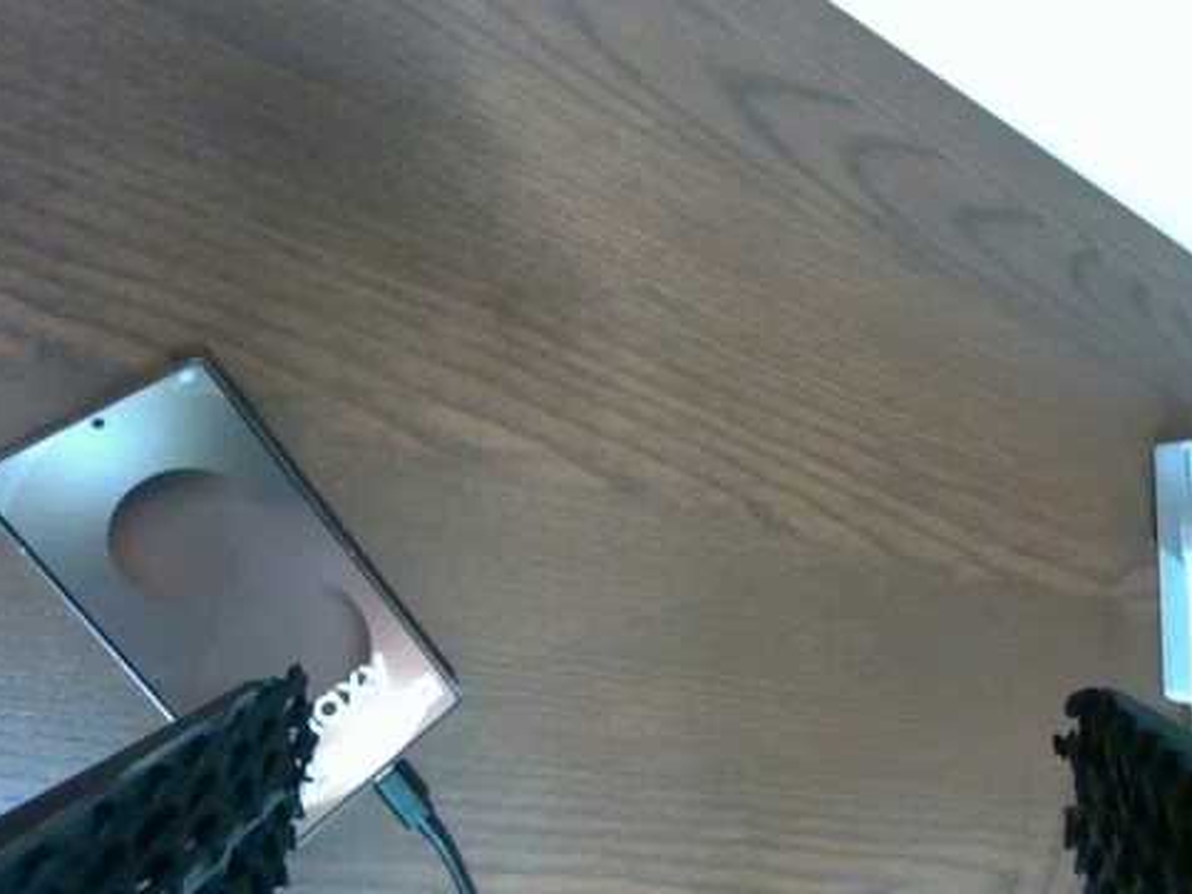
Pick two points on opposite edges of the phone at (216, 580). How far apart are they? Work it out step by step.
Physical span ≈ 16.0 cm
Opposite edges: (85, 414), (374, 778)
Span in pixels = √((374 − 85)² + (778 − 414)²) = 465 px
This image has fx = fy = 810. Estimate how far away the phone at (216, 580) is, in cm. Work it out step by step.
Depth = focal length × physical span ÷ span in pixels = 810 × 16.0 ÷ 465 = 27.9 cm
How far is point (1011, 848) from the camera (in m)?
0.500
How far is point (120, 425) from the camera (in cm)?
27.0
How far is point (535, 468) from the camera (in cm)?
36.2
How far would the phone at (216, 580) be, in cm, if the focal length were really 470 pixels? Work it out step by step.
Depth = focal length × physical span ÷ span in pixels = 470 × 16.0 ÷ 465 = 16.2 cm
